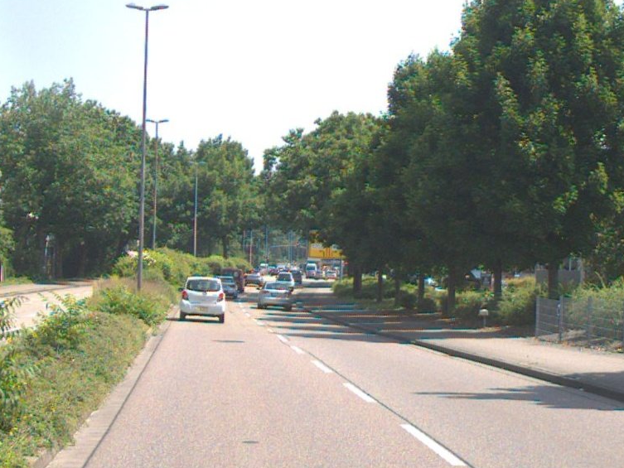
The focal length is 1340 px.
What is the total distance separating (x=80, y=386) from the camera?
14868mm

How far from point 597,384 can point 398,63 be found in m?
37.3

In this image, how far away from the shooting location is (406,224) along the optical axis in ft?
153

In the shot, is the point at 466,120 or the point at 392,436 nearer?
the point at 392,436

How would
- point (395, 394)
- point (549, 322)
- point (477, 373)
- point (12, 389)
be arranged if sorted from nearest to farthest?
point (12, 389), point (395, 394), point (477, 373), point (549, 322)

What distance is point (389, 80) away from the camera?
56.5 metres

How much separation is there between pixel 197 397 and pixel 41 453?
687cm

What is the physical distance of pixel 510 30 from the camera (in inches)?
1537

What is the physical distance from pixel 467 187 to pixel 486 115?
2.05 m

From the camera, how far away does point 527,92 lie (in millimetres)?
38654

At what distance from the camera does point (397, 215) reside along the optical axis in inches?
1835

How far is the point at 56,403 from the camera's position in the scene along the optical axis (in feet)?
40.3

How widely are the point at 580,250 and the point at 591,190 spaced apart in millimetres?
2411

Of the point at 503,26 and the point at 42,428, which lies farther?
the point at 503,26

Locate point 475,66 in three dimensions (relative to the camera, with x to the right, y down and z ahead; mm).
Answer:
(4764, -4650, 39264)

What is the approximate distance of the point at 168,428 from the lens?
13.6m

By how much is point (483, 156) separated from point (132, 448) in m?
27.7

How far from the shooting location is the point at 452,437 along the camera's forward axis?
1330 cm

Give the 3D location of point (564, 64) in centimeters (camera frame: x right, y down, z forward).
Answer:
(708, -454, 3789)

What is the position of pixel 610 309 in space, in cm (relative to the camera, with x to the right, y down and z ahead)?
(701, 169, 3159)

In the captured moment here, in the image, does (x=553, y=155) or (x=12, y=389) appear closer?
(x=12, y=389)

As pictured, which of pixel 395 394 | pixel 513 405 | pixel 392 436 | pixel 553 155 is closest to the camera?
pixel 392 436

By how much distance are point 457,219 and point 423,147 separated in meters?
2.49
